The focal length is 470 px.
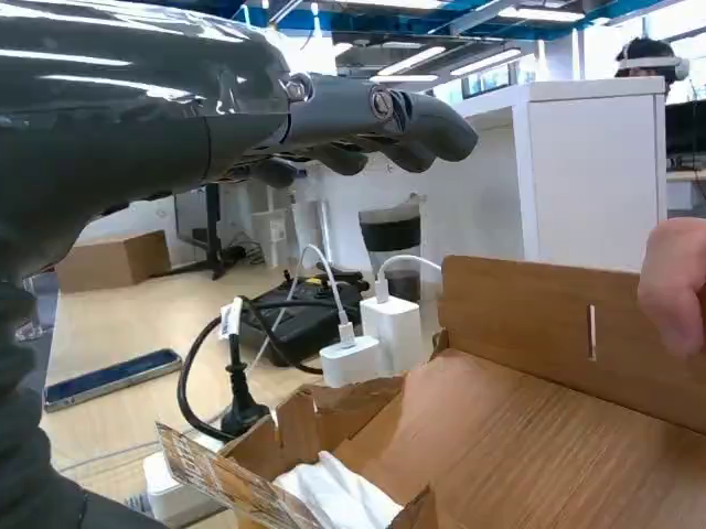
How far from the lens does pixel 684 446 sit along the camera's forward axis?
0.183 m

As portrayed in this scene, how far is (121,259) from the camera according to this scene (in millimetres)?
1253

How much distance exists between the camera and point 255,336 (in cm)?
57.2

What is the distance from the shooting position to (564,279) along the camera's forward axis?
223 millimetres

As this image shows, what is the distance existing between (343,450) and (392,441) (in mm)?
29

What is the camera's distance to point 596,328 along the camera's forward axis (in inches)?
8.50

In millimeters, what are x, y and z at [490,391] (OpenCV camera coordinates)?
(74, 69, 255)

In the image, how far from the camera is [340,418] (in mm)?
264

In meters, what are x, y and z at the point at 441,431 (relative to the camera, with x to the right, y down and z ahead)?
(0.046, 0.086, 0.242)

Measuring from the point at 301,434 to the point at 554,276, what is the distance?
0.502 ft

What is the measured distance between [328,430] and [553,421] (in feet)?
0.381

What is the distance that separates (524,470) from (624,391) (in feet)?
0.192

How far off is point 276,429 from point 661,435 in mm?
175

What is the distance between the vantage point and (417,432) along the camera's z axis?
0.811 feet

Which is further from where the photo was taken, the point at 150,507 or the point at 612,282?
the point at 150,507

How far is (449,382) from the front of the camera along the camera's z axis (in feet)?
0.899

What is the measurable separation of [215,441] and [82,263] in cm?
113.5

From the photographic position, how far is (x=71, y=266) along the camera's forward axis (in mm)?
1258

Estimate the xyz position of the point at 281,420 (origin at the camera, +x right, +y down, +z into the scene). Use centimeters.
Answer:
(-3.7, 8.1, 24.6)
